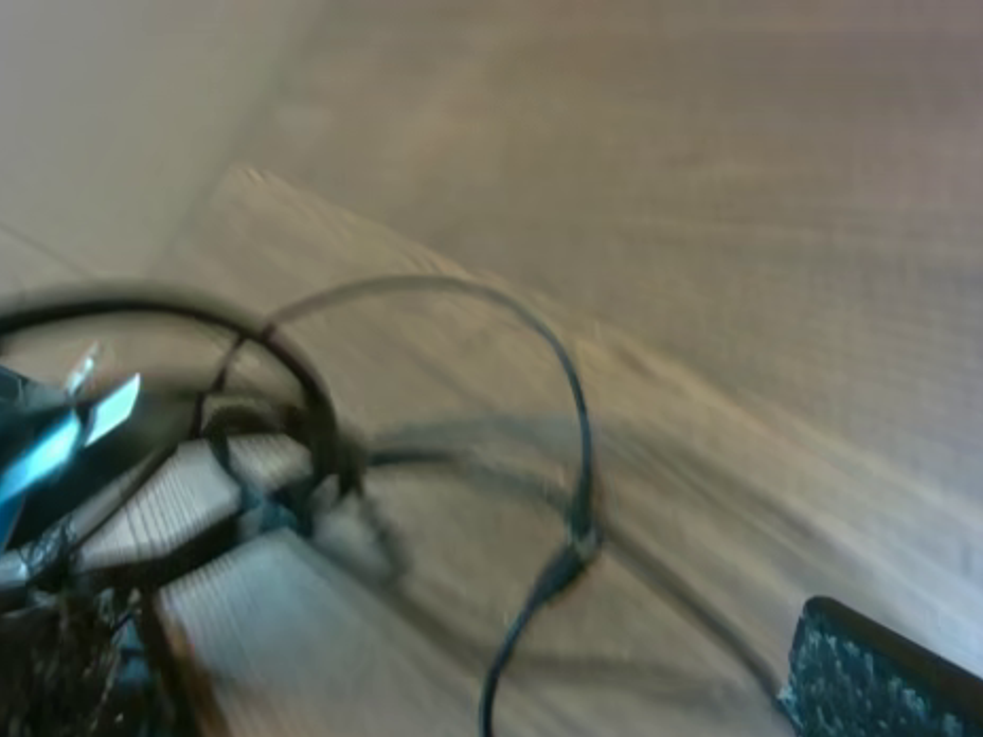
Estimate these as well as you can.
**Question:** Exercise: find the lateral displacement from the fingertips to the small plug at pixel [577, 509]. Answer in millimetres.
**Answer:** Right: 60 millimeters

**Question:** Along the approach axis only, how far from the fingertips to the small plug at pixel [577, 509] (millimetres)?
**Answer:** 228 millimeters

